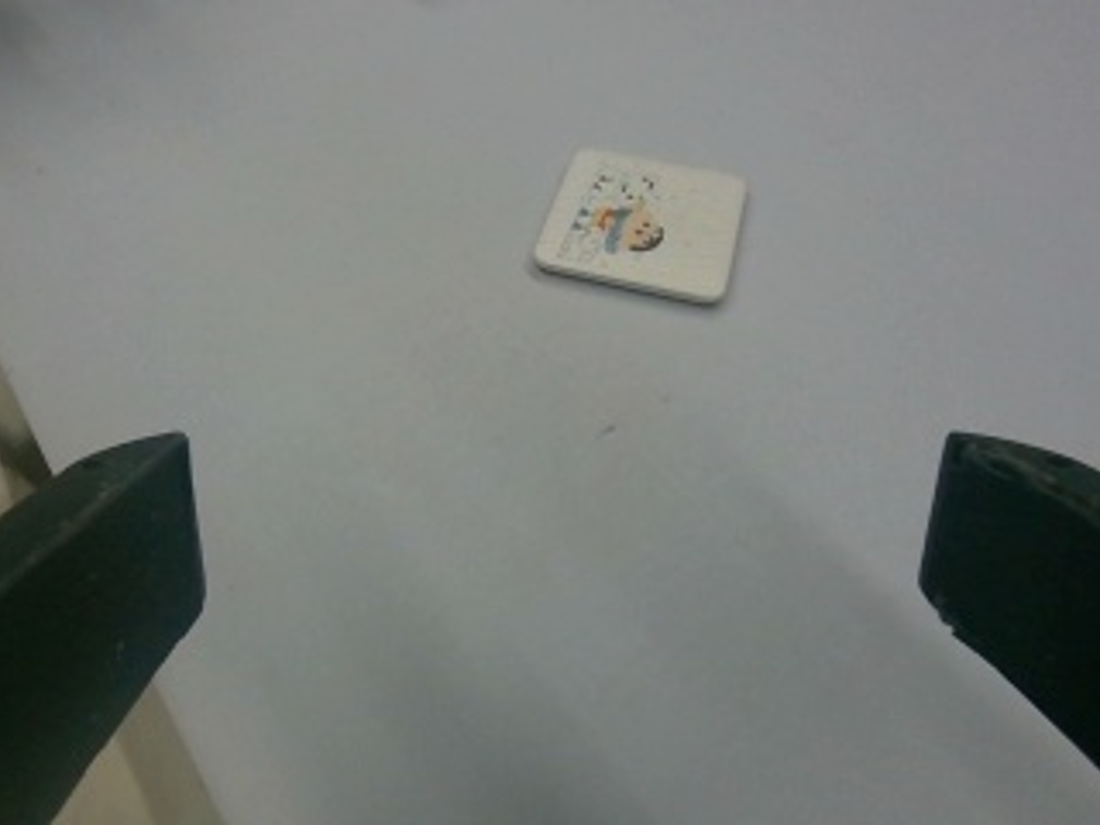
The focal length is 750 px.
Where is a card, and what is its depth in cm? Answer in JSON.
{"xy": [644, 218], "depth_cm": 23.2}
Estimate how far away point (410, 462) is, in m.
0.191
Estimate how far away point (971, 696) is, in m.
0.156
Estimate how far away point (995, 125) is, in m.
0.260
